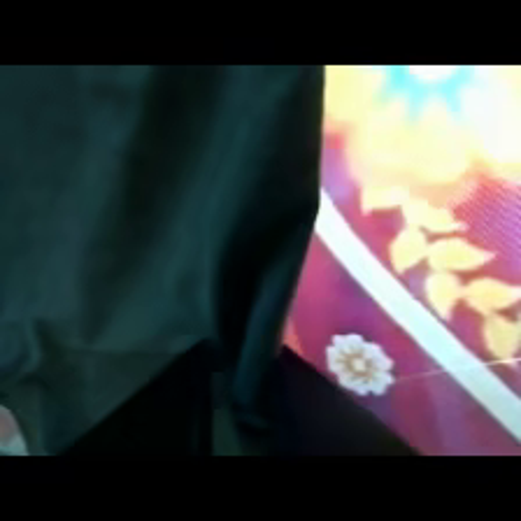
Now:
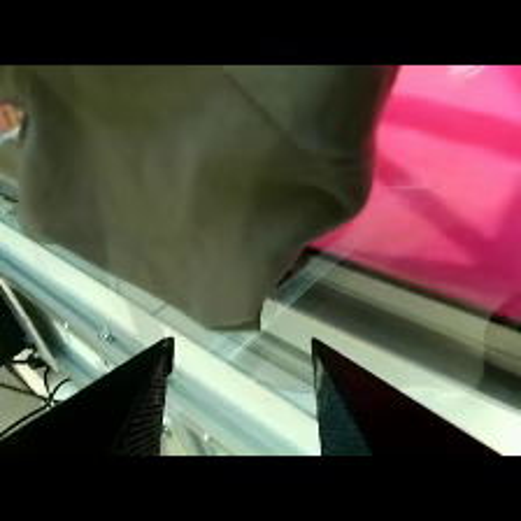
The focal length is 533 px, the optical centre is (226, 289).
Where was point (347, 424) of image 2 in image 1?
on the gripper
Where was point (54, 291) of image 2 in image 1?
out of view
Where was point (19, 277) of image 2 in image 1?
out of view
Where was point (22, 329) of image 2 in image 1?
out of view
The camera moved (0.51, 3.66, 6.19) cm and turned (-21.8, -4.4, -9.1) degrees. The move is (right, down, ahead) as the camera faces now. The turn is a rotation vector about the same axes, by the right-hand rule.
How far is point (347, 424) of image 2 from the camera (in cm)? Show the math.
Same point in image 1: it moves with the camera, so can't triangulate
Depth ≈ 16.2 cm
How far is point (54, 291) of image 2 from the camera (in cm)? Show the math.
Same point in image 1: out of view, so can't triangulate
Depth ≈ 47.7 cm
